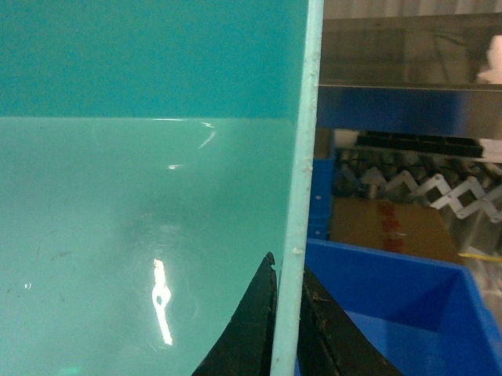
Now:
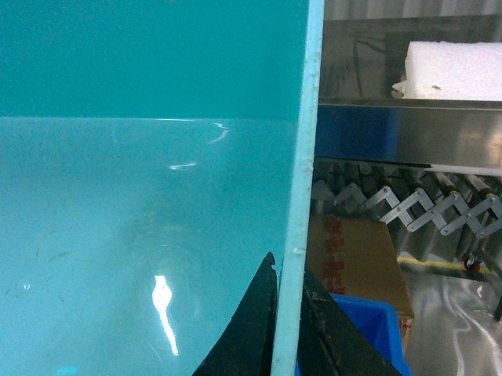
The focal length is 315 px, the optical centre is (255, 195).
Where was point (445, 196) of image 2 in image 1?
[496, 185]
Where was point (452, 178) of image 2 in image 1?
out of view
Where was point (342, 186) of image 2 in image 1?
[394, 173]
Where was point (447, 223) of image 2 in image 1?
[497, 211]
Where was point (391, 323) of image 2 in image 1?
[465, 277]
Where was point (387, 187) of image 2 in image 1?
[439, 175]
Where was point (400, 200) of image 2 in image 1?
[451, 188]
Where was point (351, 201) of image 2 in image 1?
[402, 188]
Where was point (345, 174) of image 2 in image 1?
[396, 162]
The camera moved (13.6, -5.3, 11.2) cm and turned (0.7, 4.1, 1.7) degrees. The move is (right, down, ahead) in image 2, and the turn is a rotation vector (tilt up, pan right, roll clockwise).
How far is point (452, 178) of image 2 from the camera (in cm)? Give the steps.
Match in image 1: out of view, so can't triangulate
Depth ≈ 114.6 cm
